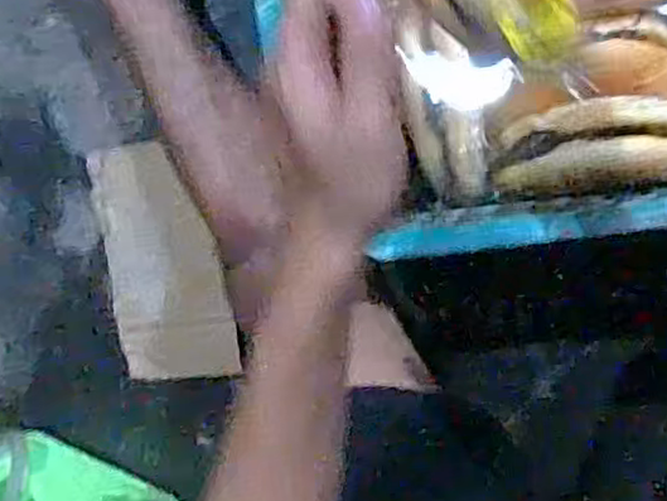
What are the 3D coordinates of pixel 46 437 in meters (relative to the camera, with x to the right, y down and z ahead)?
(-0.304, 0.200, 0.896)

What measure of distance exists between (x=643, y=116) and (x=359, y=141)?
0.871 ft

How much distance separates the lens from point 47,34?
871mm

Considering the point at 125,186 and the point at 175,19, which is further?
the point at 125,186

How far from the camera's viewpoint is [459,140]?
0.539 meters

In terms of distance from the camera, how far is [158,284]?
882mm

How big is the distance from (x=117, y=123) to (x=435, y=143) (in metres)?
0.429

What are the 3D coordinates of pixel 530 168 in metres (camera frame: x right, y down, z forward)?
(0.138, -0.057, 0.537)

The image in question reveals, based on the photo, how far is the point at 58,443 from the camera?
89.7cm

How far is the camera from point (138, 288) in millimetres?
872

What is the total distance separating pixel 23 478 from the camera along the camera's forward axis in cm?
84.2

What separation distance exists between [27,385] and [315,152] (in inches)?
27.63

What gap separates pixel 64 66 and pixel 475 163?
0.512m

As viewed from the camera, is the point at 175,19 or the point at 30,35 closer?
the point at 175,19

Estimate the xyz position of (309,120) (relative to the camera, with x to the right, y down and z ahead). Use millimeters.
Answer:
(-8, -51, 313)

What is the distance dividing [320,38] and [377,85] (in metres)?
0.028

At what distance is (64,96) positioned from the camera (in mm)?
863

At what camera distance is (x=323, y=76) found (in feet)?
1.021

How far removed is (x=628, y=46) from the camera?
1.726 feet

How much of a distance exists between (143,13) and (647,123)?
0.456 m
